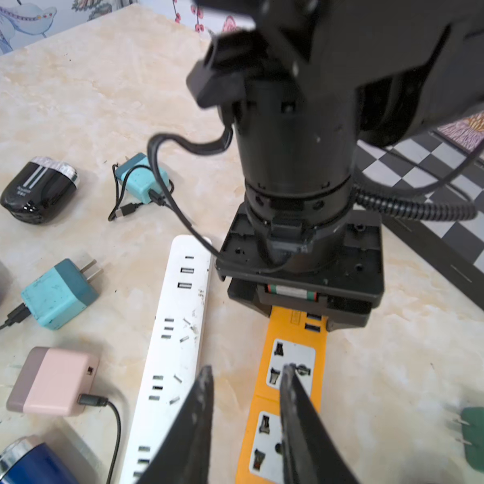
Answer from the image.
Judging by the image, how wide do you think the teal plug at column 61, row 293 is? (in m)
About 0.044 meters.
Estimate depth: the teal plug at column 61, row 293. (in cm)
Around 23.4 centimeters.
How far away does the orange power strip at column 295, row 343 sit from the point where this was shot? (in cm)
The depth is 21.9 centimeters.
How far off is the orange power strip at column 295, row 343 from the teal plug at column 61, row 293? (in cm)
Straight line: 20.3 centimeters.
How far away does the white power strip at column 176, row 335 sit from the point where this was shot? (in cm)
It's 22.7 centimeters away.
